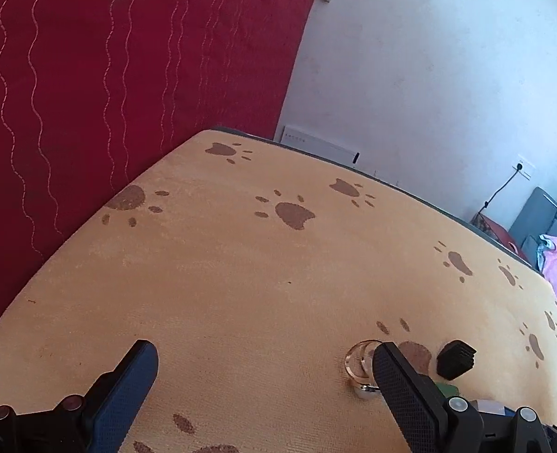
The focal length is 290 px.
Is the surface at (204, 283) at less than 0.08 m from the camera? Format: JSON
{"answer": false}
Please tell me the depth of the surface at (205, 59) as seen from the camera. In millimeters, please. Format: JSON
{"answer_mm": 353}
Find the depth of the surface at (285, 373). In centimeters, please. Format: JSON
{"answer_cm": 14.6}
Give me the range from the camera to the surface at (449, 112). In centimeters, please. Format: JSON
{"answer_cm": 120.0}
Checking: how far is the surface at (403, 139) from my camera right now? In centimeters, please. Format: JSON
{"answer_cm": 133.8}
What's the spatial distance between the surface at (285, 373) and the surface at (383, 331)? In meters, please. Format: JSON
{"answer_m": 0.087}
